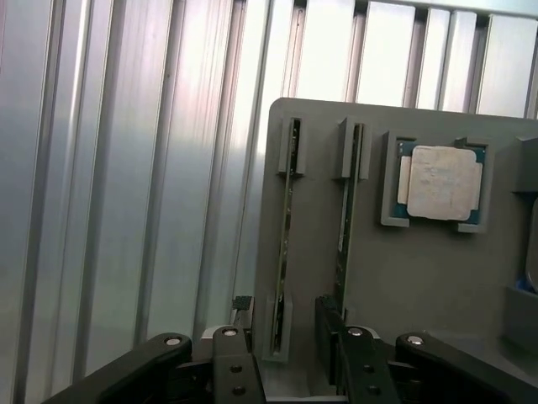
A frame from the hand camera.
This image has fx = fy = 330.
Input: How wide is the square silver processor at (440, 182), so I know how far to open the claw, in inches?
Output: It measures about 1.7 inches.
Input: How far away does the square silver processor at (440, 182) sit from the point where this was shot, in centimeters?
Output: It's about 19.6 centimeters away.
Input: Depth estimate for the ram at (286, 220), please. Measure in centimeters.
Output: Its depth is about 19.7 centimeters.
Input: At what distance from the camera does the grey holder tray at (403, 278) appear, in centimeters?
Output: Somewhere near 21.0 centimeters.
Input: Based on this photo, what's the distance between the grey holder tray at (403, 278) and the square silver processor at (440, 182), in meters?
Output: I'd say 0.064 meters.
